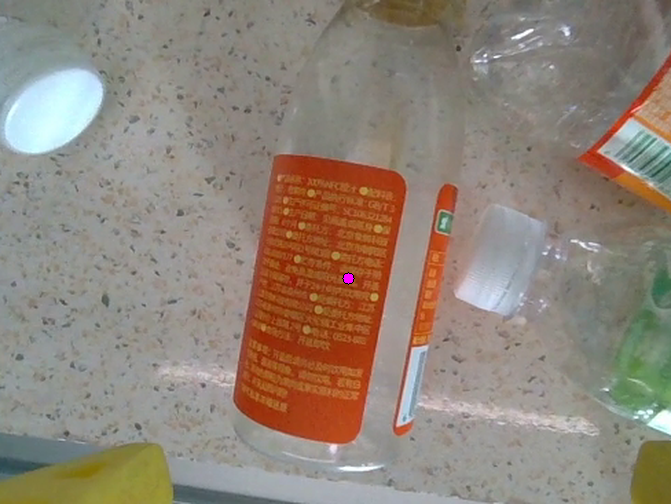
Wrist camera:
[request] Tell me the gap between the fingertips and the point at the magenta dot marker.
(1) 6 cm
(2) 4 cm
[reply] (1) 6 cm
